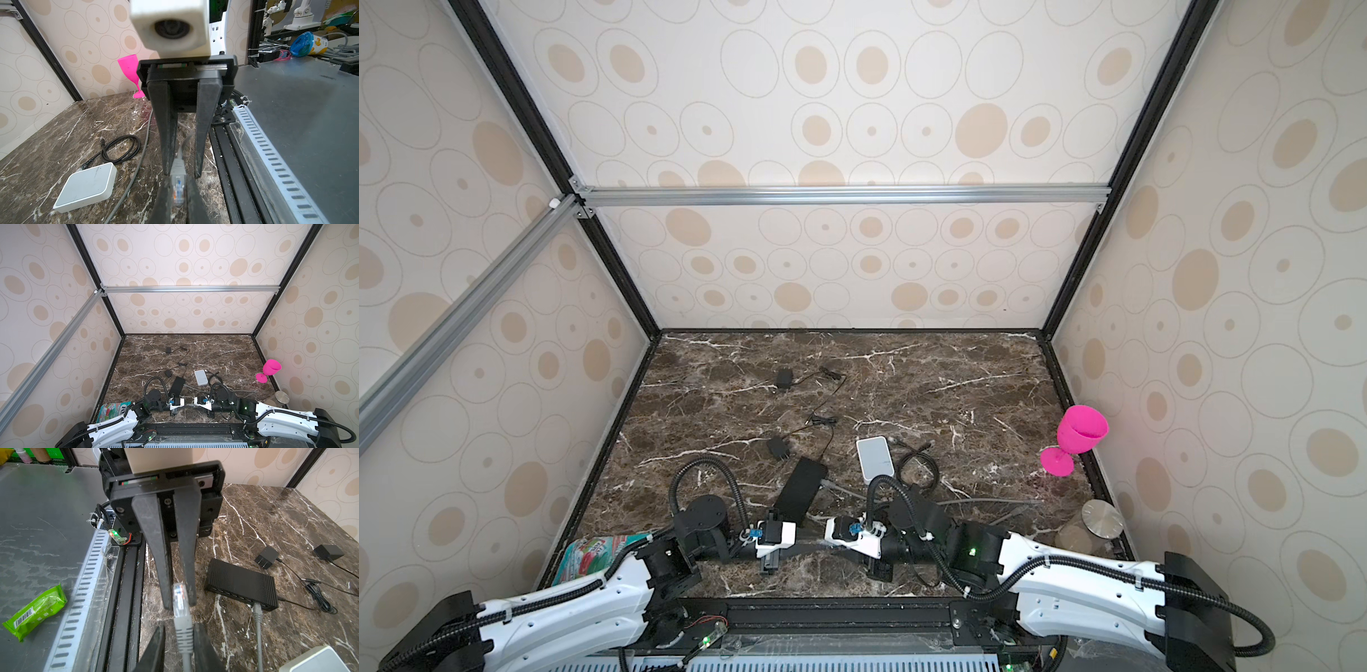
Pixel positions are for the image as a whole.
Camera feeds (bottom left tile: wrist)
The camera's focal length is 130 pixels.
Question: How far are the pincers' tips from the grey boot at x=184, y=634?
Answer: 1.0cm

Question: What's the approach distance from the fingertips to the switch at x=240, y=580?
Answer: 15.5cm

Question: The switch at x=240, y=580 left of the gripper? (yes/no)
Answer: no

